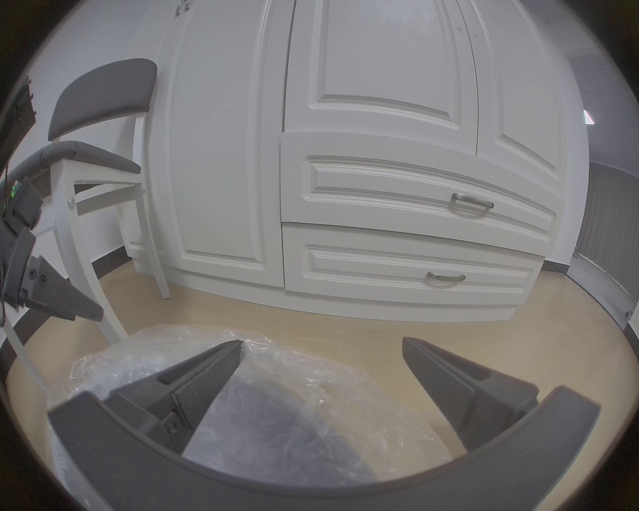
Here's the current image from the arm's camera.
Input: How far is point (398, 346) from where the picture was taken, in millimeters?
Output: Somewhere near 379 millimeters.
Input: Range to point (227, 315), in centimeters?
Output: Roughly 44.7 centimeters.
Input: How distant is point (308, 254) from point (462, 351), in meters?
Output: It comes to 0.478 meters.
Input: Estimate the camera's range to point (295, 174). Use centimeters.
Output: The depth is 31.7 centimeters.
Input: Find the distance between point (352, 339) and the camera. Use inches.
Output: 15.9 inches, roughly.
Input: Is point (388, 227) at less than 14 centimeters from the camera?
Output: No.
